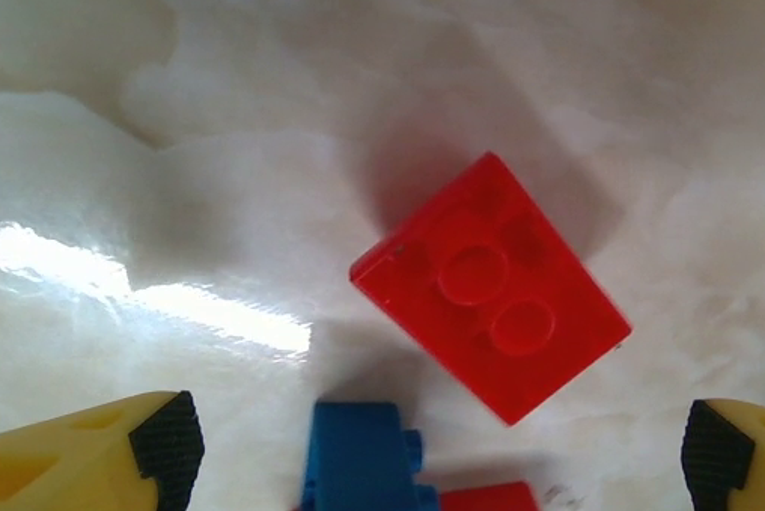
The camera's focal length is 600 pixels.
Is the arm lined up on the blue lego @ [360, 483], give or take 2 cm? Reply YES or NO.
NO

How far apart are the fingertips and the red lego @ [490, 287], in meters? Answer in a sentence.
Distance from the claw tips to the red lego @ [490, 287] is estimated at 0.025 m.

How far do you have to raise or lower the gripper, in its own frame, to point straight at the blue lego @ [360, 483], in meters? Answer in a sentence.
For the arm to point straight at the blue lego @ [360, 483], its up/down shift in the gripper frame is 0.027 m down.

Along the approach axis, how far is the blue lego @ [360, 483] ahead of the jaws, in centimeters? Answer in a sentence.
The gripper's remaining advance to be level with the blue lego @ [360, 483] is 1.1 cm.

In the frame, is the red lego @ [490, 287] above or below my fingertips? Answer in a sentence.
In the frame, the red lego @ [490, 287] is above the fingertips.

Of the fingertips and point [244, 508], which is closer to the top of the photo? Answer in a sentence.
The fingertips are nearer the top of the photo than point [244, 508].

